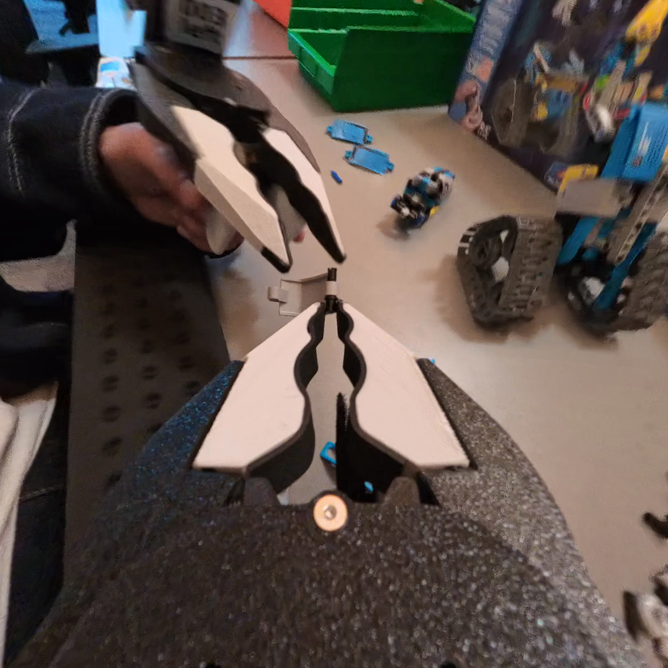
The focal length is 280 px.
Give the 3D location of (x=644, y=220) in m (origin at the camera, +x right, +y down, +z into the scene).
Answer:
(0.229, -0.084, 0.206)

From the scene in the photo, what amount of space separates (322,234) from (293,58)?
2.171 ft

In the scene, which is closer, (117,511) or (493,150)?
(117,511)

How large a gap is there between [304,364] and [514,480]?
65mm

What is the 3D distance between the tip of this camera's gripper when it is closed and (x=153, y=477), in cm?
10.9

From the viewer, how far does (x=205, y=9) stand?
158 mm

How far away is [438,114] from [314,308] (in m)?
0.59

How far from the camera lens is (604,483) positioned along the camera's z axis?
0.684ft

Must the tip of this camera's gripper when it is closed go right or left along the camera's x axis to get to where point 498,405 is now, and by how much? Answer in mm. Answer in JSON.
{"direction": "right", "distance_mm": 137}

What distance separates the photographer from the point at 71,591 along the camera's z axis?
0.04 meters

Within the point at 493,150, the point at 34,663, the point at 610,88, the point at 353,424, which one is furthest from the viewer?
the point at 493,150

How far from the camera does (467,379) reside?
0.24 metres

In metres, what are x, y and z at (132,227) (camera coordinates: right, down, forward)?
(-0.184, -0.097, 0.257)

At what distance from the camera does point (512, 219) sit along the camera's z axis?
9.31 inches

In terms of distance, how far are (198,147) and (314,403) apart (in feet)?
0.56

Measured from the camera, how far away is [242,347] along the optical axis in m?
0.23

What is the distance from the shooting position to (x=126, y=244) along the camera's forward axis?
9.78 inches

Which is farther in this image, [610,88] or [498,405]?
[610,88]

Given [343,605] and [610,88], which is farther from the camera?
[610,88]

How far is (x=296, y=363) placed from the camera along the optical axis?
0.09 metres

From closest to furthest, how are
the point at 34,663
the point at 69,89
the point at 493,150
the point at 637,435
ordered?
1. the point at 34,663
2. the point at 69,89
3. the point at 637,435
4. the point at 493,150

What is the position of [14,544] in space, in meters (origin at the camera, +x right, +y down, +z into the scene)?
(-0.203, 0.133, 0.178)

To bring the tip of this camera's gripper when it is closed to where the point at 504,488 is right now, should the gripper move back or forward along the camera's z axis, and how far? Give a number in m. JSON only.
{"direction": "back", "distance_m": 0.093}

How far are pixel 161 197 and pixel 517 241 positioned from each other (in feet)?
0.92

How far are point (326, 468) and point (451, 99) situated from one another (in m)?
0.64

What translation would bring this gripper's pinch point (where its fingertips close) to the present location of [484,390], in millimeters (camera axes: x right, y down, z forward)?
(128, 63, 85)

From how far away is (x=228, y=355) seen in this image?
0.727ft
